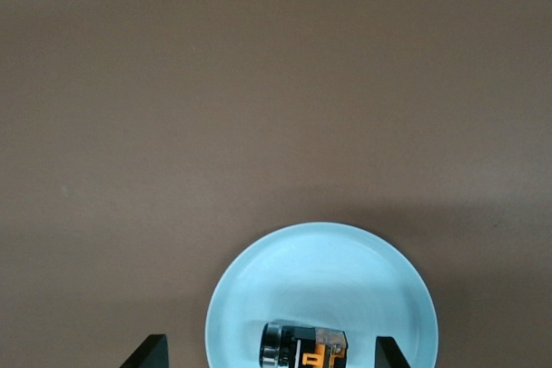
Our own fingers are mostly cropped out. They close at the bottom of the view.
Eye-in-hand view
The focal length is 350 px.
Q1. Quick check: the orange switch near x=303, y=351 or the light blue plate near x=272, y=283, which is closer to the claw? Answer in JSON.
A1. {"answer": "orange switch"}

